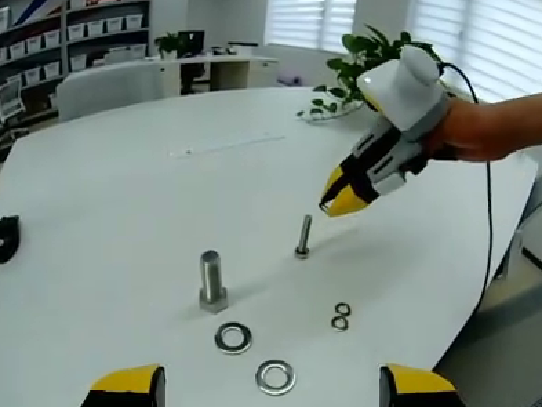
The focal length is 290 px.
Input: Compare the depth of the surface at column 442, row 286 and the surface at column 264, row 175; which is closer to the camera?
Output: the surface at column 442, row 286
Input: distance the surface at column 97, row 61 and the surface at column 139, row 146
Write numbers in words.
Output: four hundred nine centimetres
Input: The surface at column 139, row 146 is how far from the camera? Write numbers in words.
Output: sixty-five centimetres
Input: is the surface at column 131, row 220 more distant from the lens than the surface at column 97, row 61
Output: no
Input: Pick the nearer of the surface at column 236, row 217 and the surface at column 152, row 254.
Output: the surface at column 152, row 254
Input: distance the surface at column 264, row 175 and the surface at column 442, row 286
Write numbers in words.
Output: thirty-six centimetres
